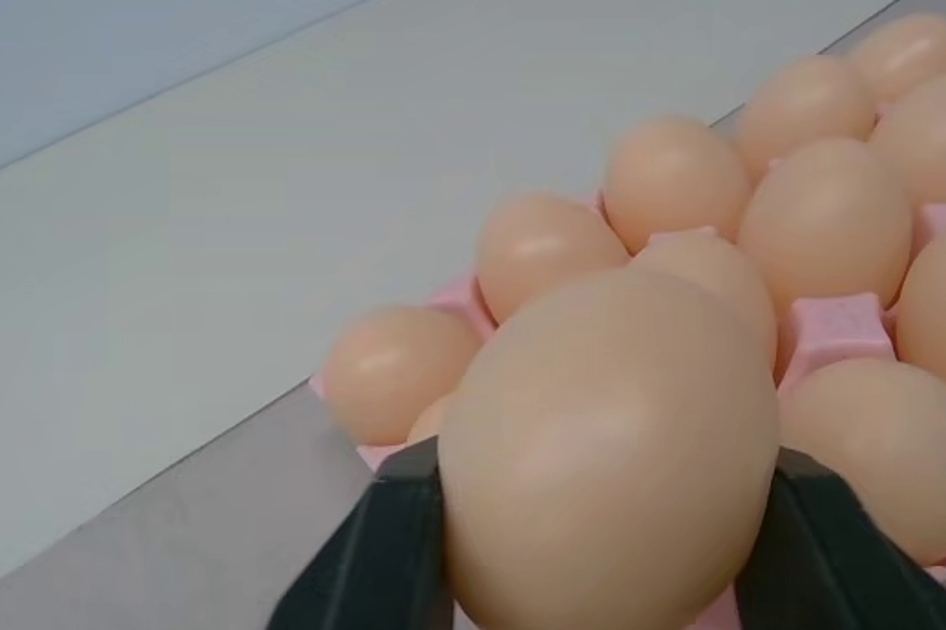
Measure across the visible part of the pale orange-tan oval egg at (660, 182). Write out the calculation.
True span ≈ 3.7 cm
Opposite edges: (603, 190), (744, 171)
Apparent span = sqrt((744 - 603)^2 + (190 - 171)^2) = 142 px
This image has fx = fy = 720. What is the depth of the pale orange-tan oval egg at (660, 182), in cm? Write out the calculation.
Depth = focal length * true span / apparent span = 720 * 3.7 / 142 = 18.8 cm
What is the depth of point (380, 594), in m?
0.07
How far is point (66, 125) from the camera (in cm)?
42.0
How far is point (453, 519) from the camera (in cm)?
7.9
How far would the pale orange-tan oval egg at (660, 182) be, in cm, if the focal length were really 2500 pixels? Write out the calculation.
Depth = focal length * true span / apparent span = 2500 * 3.7 / 142 = 65.1 cm
